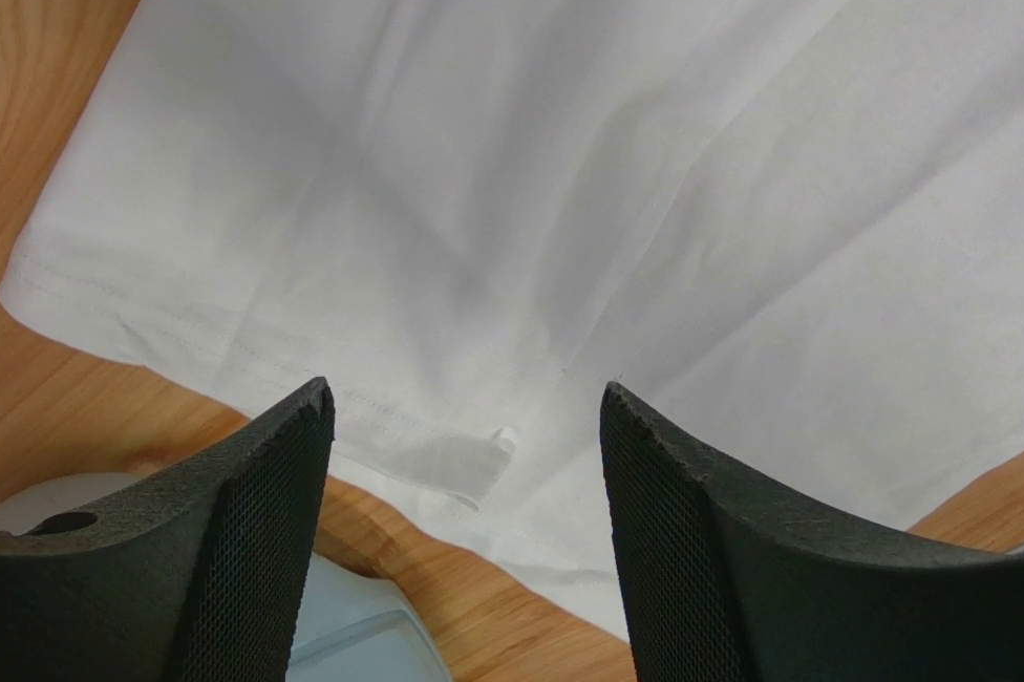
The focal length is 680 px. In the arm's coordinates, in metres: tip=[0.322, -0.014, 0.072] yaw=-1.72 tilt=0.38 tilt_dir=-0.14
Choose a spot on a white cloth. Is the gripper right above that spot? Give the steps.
White cloth: pixel (484, 169)
Where the gripper would land: (467, 273)
Gap right in the image ≈ 0.005 m
Gap up in the image ≈ 0.032 m
Image right, in the arm's axes = (cos(yaw), sin(yaw)) = (cos(-1.72), sin(-1.72)) = (-0.149, -0.989)
Image up, in the arm's axes = (-sin(yaw), cos(yaw)) = (0.989, -0.149)
Move = gap right × image right + gap up × image up = 0.005 × (-0.149, -0.989) + 0.032 × (0.989, -0.149) = (0.031, -0.010) m
New position = tip + move = (0.322, -0.014) + (0.031, -0.010) = (0.353, -0.024) m
Distance to move = √(0.031² + (-0.010)²) = 0.033 m
Lined up (within 0.02 m)? 0.033 ≥ 0.02, so no
